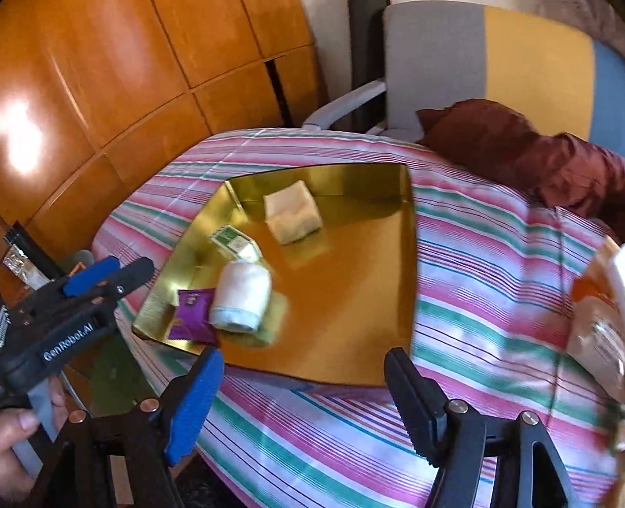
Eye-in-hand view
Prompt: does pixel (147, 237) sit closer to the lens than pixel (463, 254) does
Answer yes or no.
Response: No

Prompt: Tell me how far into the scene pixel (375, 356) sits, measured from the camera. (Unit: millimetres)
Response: ~219 mm

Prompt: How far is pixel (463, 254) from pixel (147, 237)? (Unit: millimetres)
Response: ~515 mm

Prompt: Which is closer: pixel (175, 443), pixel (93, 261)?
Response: Pixel (175, 443)

